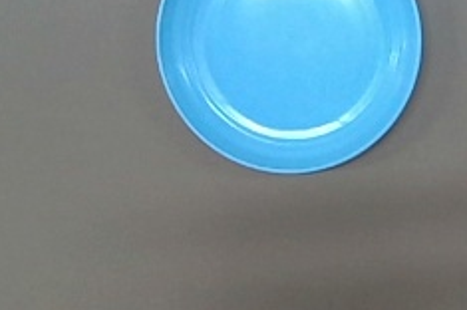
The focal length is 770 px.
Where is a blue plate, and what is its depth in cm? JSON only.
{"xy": [287, 22], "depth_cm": 58.5}
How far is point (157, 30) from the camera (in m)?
0.57
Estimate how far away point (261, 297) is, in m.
0.61
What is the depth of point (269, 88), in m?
0.59
